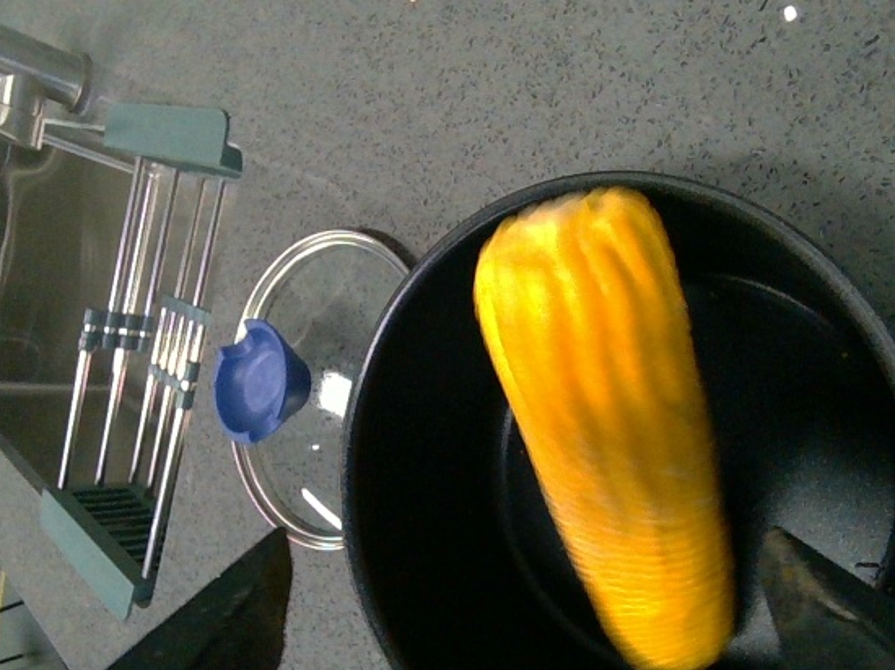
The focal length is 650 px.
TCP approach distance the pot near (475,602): 9.0 centimeters.
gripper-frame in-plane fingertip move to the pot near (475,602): 0.2 centimeters to the left / 11.2 centimeters down.
